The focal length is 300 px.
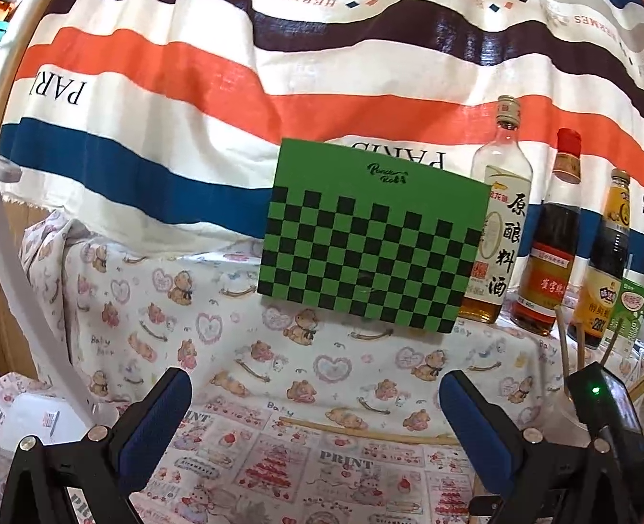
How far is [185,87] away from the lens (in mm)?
236

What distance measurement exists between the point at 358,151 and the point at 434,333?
0.174 meters

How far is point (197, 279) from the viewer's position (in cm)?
27.4

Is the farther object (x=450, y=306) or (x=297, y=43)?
(x=297, y=43)

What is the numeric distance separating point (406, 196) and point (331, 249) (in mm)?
72

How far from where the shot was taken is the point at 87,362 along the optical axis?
0.277 m

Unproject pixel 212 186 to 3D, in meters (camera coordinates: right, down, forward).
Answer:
(-0.112, -0.079, 0.283)

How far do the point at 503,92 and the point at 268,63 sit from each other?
0.959ft

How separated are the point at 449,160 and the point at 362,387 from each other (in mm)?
292

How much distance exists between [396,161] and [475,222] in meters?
0.080

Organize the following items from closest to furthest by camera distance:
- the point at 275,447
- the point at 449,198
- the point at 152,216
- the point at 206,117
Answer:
the point at 449,198, the point at 275,447, the point at 206,117, the point at 152,216

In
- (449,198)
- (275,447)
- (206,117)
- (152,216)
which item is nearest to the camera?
(449,198)

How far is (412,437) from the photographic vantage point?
27.6cm

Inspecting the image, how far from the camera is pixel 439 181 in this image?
20.9 centimetres

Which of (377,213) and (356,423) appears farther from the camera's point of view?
(356,423)

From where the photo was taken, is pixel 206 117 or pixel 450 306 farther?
pixel 206 117

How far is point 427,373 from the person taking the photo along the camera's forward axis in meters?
0.264

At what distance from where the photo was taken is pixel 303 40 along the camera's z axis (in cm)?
27.0

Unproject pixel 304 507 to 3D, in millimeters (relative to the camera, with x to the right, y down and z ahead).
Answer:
(-12, 195, 175)

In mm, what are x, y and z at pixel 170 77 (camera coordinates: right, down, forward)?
(-153, -195, 231)

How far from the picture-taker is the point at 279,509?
167 mm

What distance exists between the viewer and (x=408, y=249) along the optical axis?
22.3 cm

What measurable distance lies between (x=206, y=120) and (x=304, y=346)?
0.248m
